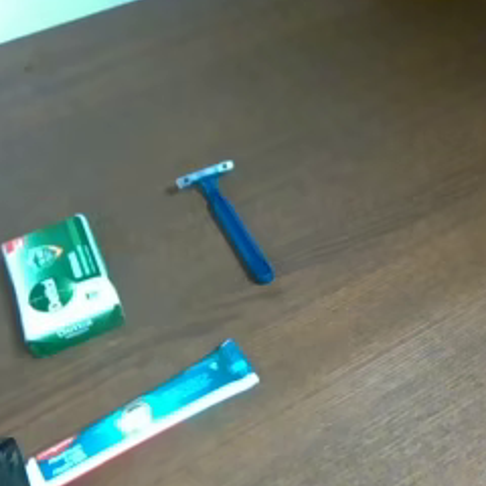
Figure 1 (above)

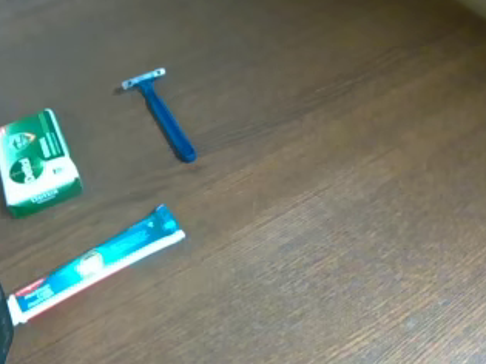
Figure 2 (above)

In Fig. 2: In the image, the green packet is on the left.
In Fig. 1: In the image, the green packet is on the left.
